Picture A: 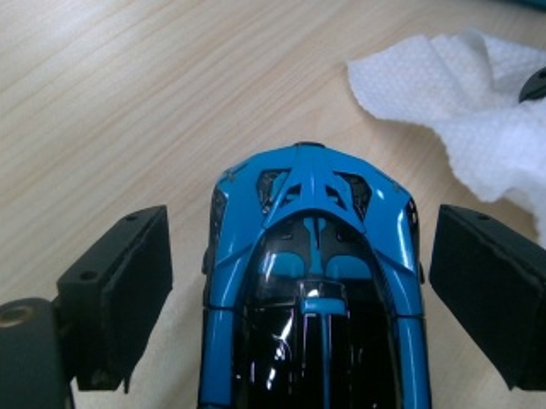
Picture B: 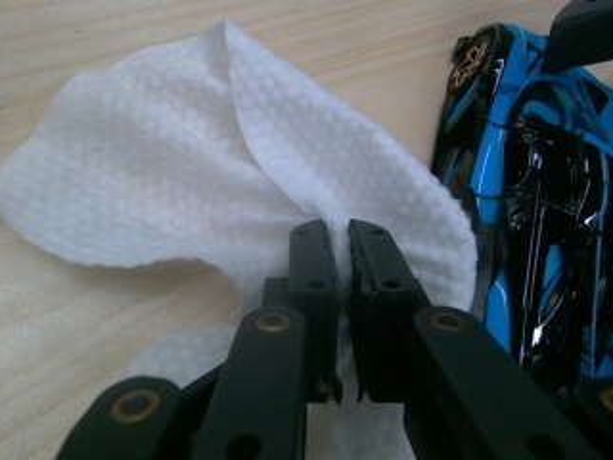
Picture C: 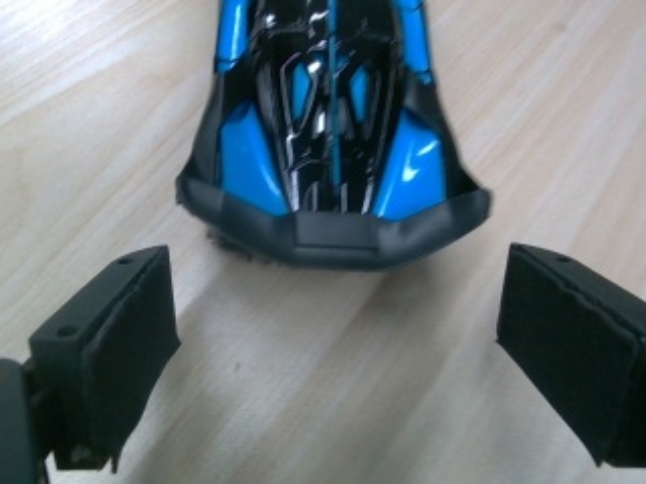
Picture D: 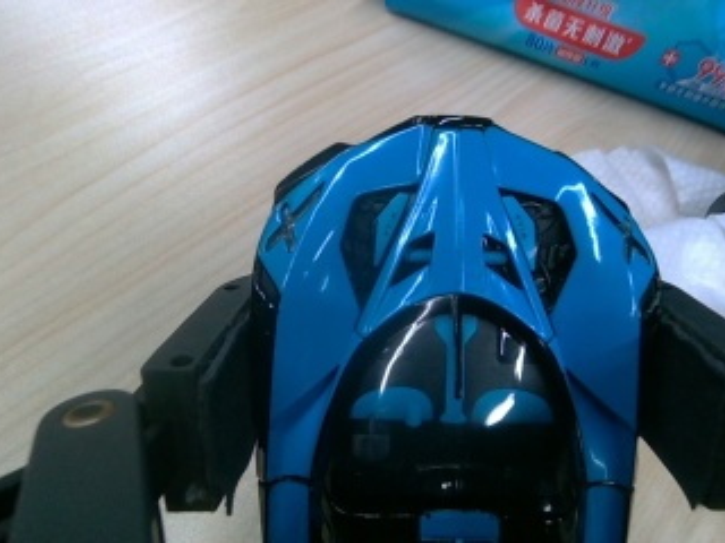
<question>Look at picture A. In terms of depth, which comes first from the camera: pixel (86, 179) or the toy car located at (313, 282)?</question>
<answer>The toy car located at (313, 282).</answer>
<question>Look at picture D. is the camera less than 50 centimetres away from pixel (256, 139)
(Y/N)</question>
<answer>Y.</answer>
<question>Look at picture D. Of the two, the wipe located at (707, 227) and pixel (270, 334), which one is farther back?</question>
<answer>The wipe located at (707, 227).</answer>
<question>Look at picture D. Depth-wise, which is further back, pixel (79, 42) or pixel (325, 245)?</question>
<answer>Pixel (79, 42).</answer>
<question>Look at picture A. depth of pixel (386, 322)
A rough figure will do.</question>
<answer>About 10 centimetres.</answer>
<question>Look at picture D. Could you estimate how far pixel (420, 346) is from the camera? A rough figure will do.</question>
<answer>About 7 centimetres.</answer>
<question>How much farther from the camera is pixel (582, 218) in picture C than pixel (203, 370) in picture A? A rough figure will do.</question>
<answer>4 centimetres.</answer>
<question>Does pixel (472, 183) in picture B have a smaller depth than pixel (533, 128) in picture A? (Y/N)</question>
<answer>Y.</answer>
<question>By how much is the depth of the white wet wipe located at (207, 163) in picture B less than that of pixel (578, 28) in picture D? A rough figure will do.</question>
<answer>12 centimetres.</answer>
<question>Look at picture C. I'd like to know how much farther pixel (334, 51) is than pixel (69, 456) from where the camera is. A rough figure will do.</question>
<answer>About 5 centimetres.</answer>
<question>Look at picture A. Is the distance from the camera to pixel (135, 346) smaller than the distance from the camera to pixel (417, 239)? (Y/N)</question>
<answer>Y.</answer>
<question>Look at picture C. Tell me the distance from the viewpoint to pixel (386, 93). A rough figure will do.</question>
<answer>About 11 centimetres.</answer>
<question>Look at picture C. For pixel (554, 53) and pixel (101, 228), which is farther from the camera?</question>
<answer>Pixel (554, 53).</answer>
